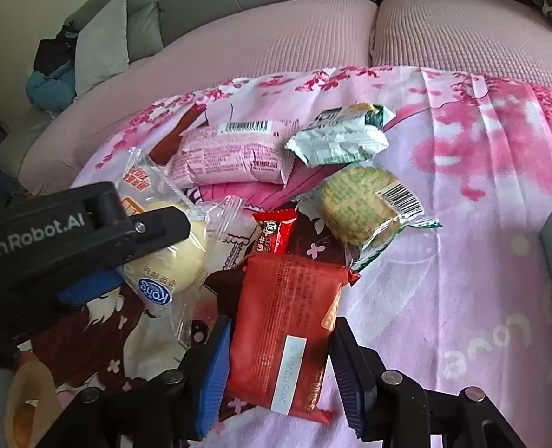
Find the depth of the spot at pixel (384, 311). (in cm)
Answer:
13.5
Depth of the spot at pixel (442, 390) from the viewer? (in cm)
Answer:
10.1
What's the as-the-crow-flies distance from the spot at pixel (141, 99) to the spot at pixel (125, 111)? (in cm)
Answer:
5.8
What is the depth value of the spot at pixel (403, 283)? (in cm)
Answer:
13.9
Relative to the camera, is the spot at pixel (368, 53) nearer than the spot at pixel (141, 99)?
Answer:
Yes.
